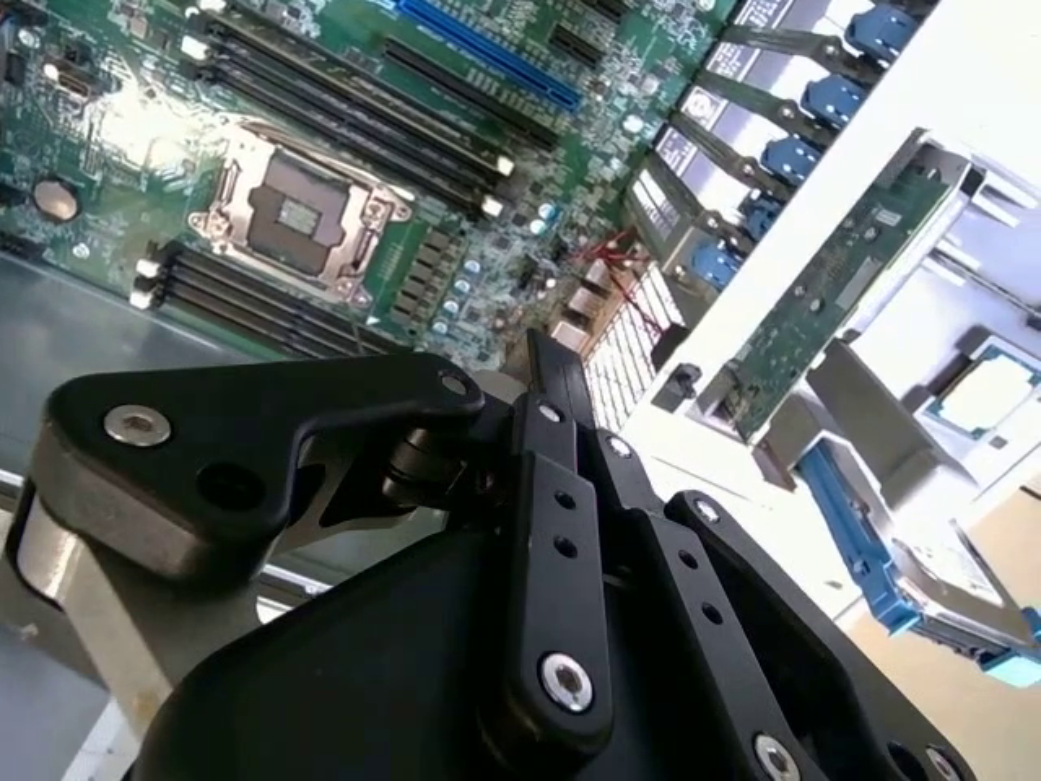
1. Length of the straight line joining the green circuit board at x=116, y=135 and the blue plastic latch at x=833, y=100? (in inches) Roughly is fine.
13
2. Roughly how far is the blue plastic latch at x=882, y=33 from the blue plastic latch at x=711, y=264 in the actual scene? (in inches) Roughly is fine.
3
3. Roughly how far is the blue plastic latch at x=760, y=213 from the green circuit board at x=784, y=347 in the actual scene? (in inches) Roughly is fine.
5
